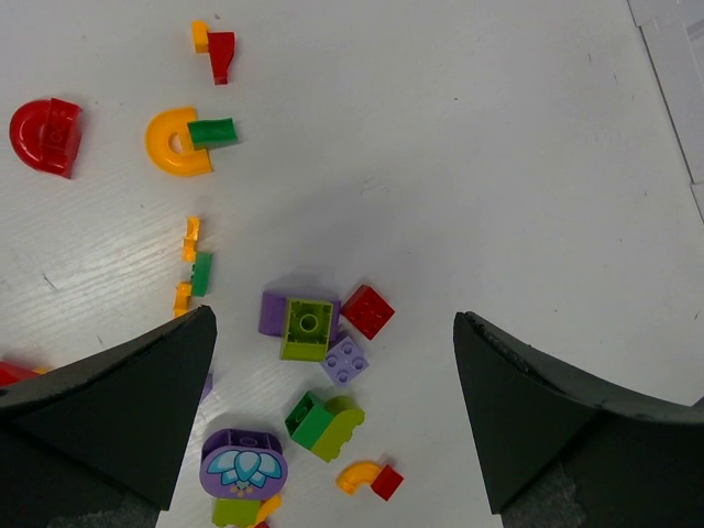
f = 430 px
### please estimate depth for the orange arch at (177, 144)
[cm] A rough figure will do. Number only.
31

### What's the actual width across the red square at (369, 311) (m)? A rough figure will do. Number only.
0.04

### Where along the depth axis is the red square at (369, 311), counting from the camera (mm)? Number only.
345

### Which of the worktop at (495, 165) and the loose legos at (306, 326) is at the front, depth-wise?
loose legos

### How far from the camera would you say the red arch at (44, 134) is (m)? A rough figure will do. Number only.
0.28

